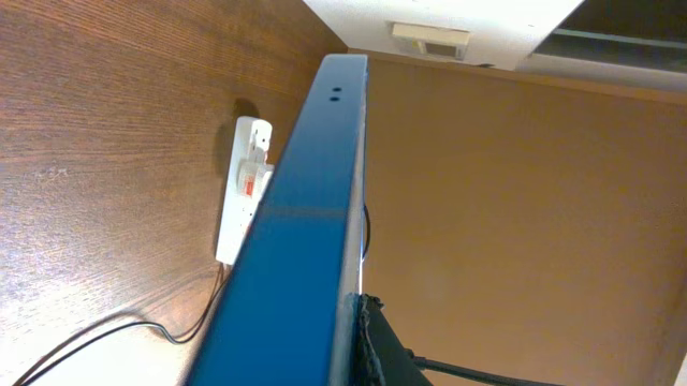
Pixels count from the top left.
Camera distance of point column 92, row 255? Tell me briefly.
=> 301mm from the camera.
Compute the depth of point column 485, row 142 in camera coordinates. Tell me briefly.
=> Estimated at 753mm.
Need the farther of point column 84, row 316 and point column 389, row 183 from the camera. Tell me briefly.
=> The farther one is point column 389, row 183.
